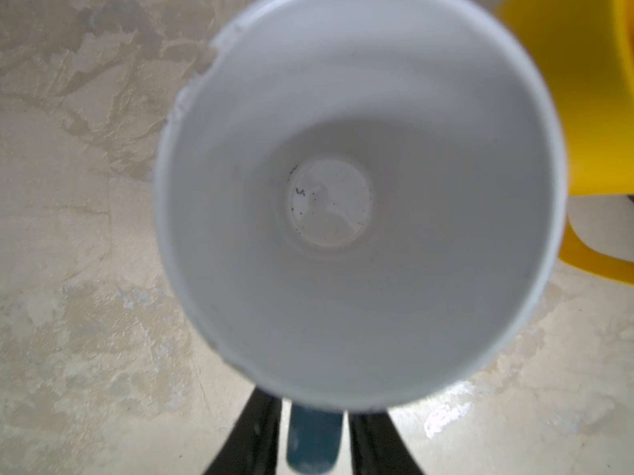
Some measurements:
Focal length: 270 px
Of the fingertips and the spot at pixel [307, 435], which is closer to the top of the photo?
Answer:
The fingertips
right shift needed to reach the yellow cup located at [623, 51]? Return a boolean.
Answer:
True
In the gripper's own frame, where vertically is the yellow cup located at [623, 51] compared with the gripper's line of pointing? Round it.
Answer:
Up 4 inches
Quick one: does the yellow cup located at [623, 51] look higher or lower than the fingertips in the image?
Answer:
Higher
